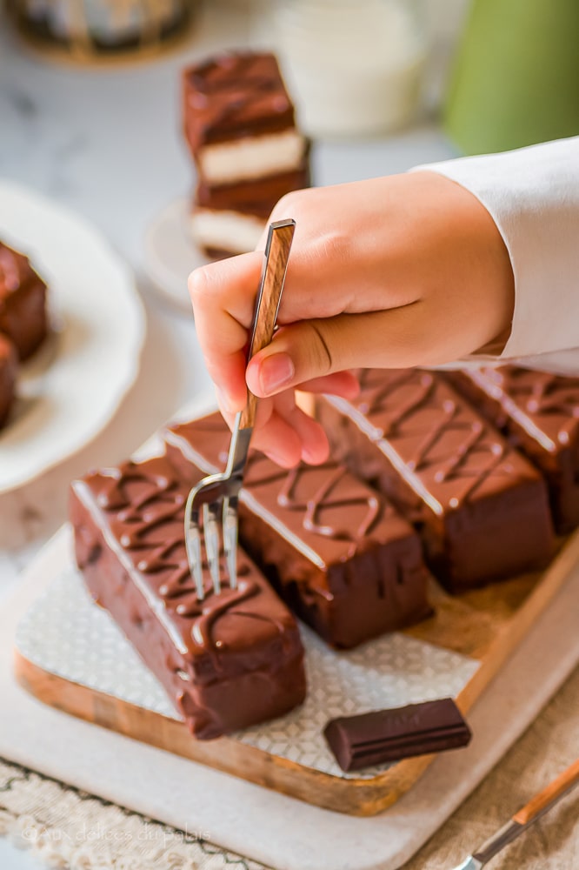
How far is the fork @ column 242, row 428 from me, looking through this camera?
Answer: About 0.54m.
The fork @ column 242, row 428, length end to end?
Answer: Roughly 0.14m at its longest.
